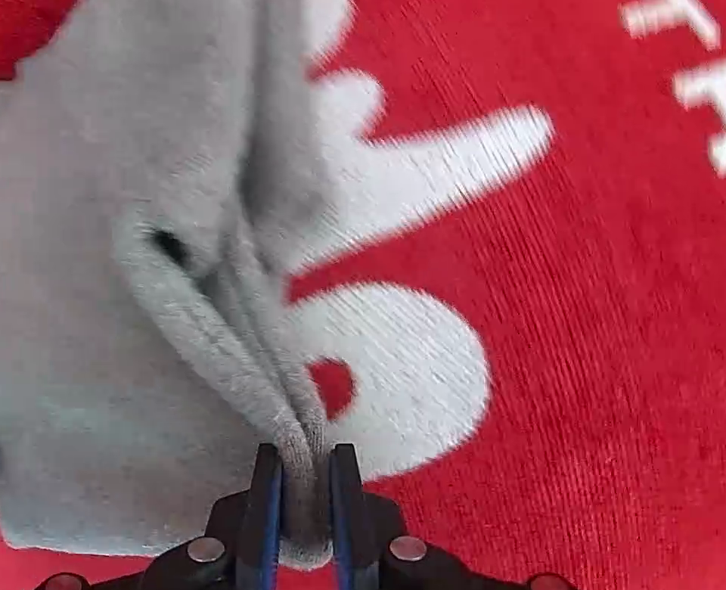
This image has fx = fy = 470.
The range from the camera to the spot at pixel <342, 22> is 135 mm.
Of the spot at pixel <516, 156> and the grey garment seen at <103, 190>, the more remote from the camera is the grey garment seen at <103, 190>.
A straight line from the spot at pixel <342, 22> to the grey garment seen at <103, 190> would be 103 mm long.
